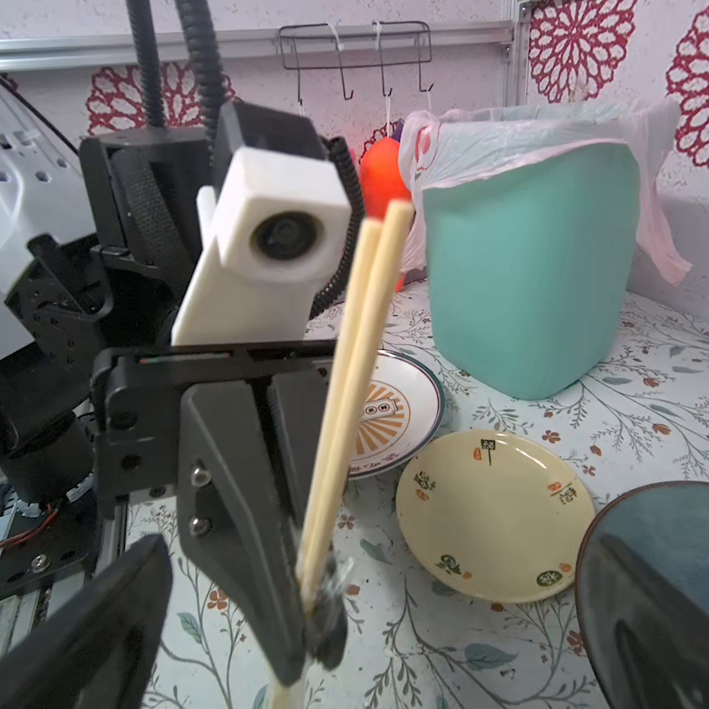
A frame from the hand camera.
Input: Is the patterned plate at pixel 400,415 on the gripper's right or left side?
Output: Right.
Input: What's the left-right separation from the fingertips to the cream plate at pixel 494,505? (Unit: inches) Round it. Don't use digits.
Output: Four inches right.
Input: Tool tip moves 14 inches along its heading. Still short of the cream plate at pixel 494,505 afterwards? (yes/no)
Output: No.
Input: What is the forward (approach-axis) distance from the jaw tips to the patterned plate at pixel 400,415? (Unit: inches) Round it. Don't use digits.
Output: Twelve inches.
